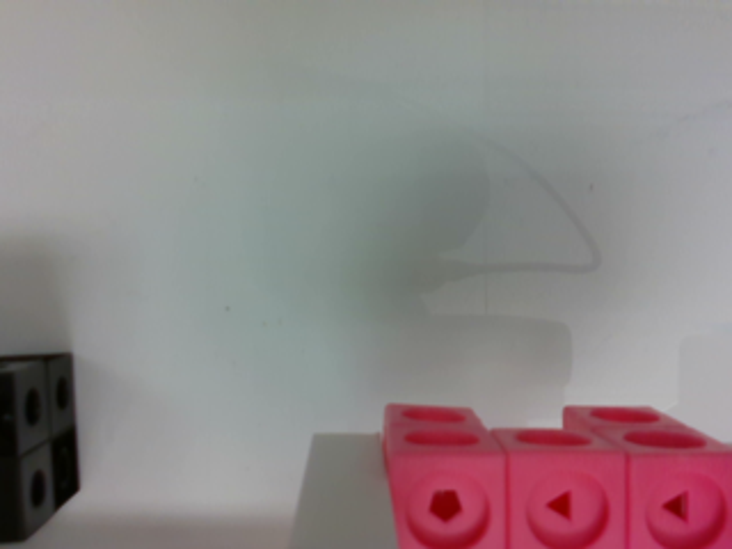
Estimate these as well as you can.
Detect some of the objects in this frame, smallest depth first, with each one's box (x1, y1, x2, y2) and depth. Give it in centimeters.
black cube block: [0, 444, 55, 542], 15.8 cm
black cube block: [0, 359, 50, 458], 16.0 cm
black cube block: [53, 430, 80, 510], 18.2 cm

